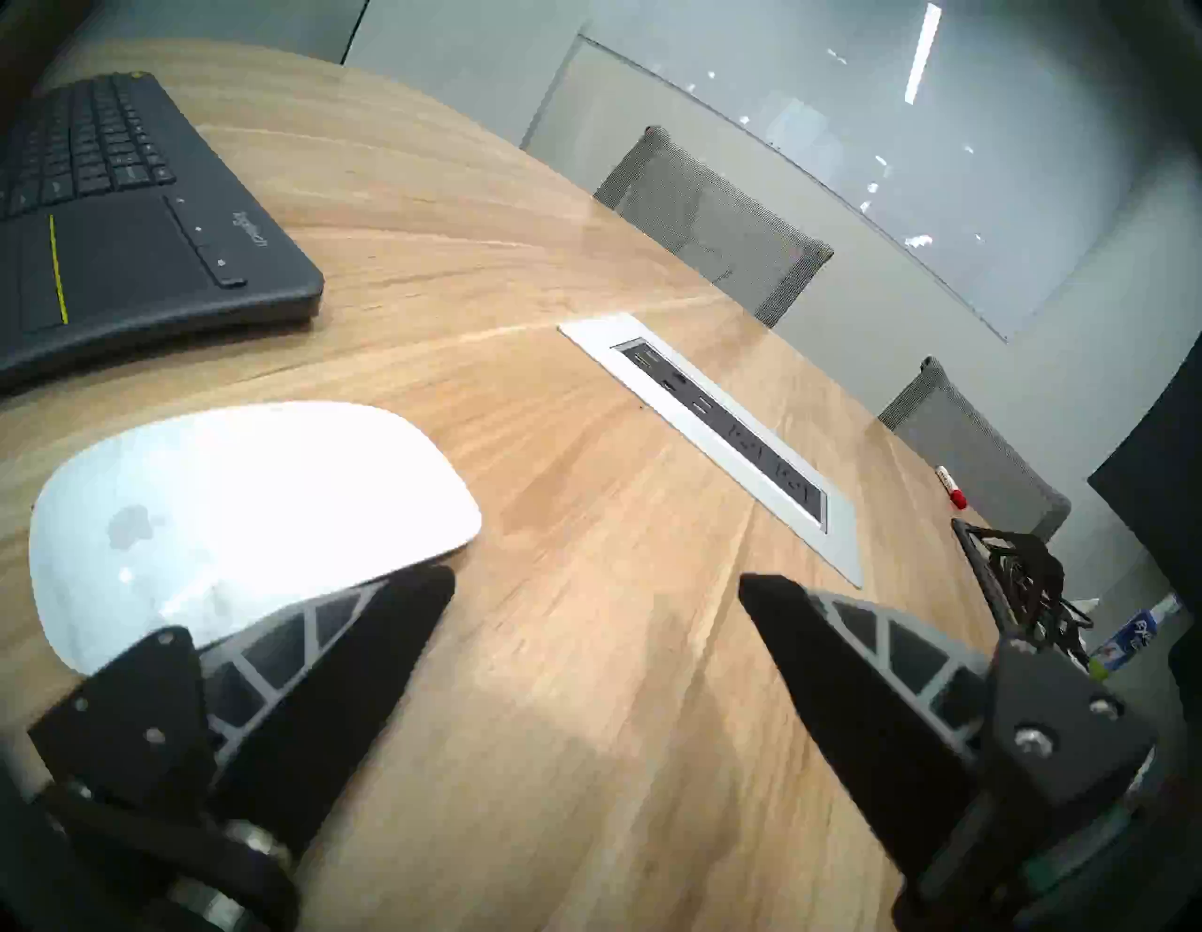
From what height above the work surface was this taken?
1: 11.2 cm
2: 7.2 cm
1
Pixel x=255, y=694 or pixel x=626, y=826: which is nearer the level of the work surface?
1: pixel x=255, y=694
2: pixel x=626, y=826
2
